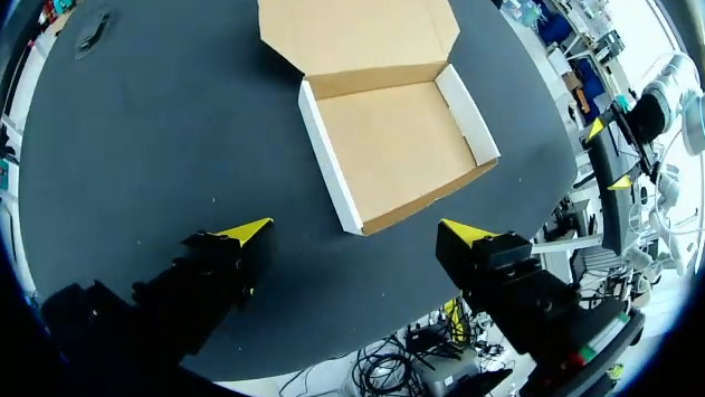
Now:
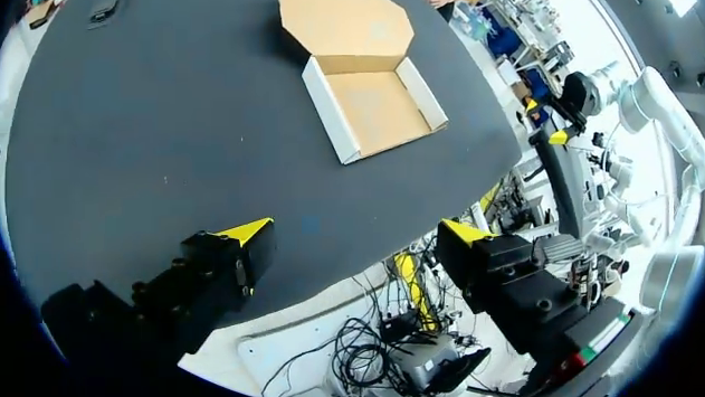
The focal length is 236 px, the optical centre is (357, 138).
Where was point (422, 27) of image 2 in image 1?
[470, 20]
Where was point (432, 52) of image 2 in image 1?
[483, 53]
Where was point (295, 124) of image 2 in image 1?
[284, 176]
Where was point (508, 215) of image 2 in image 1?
[553, 219]
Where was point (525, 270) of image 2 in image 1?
on the gripper
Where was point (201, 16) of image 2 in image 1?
[183, 30]
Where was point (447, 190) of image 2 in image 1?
hidden
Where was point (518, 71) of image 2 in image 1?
[569, 60]
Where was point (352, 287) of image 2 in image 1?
hidden
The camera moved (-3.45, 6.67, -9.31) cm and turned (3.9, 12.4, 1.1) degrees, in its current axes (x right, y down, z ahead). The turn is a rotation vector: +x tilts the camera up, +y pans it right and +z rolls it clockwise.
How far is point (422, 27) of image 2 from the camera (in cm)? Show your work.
Same point in image 1: (470, 20)
Lens distortion: too large to triangulate
Depth by eye: about 60.7 cm
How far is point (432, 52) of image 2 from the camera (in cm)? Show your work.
Same point in image 1: (483, 53)
Lens distortion: too large to triangulate
Depth by eye: about 55.8 cm
